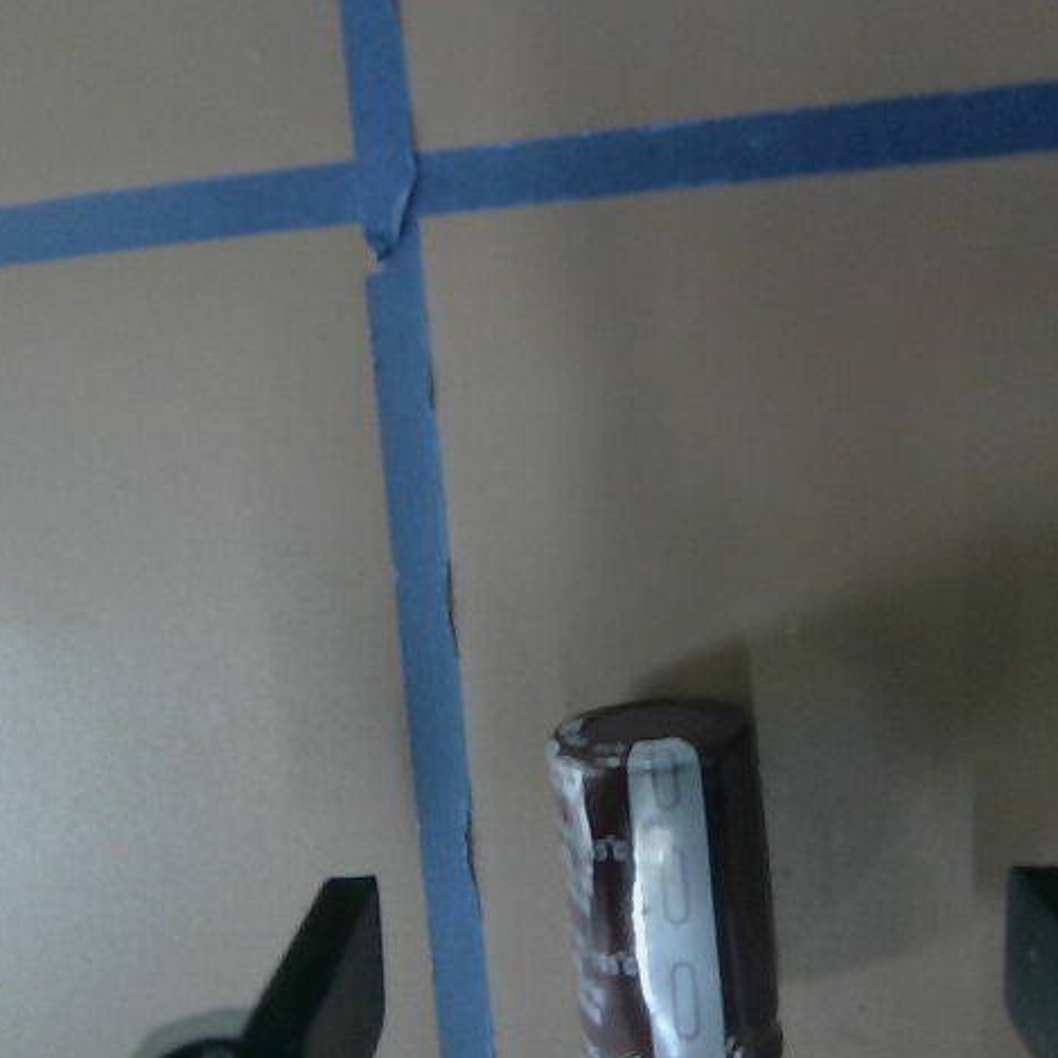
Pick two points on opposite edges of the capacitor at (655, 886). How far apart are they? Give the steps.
Physical size ≈ 2.9 cm
Opposite edges: (569, 895), (769, 875)
Apparent size = √((769 - 569)² + (895 - 875)²) = 201 px
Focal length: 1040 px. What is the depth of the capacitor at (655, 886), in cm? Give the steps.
Depth = focal length × physical size / apparent size = 1040 × 2.9 / 201 = 15.0 cm
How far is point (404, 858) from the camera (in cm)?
17.8
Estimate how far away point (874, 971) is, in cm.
16.6
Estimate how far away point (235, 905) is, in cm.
18.5
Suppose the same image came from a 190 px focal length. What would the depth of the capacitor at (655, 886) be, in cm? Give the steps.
Depth = focal length × physical size / apparent size = 190 × 2.9 / 201 = 2.7 cm
